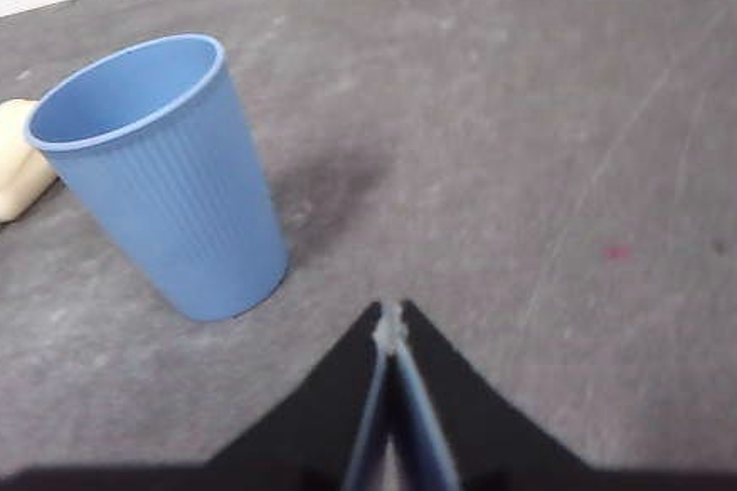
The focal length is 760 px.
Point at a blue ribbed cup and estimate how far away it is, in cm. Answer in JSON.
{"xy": [145, 133], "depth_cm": 26.8}
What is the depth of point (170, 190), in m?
0.284
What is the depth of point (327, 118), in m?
0.453
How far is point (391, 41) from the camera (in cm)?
51.6
